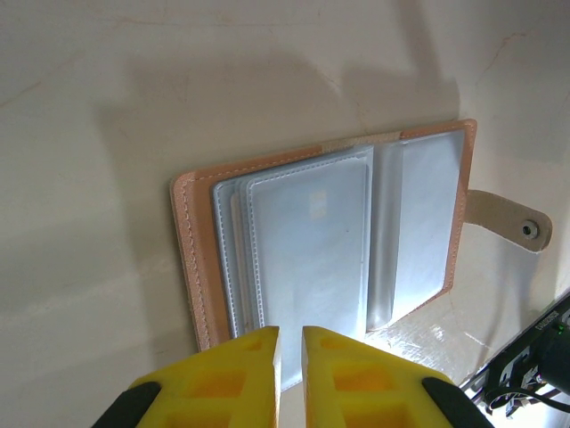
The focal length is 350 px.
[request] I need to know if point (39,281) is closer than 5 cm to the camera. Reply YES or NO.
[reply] NO
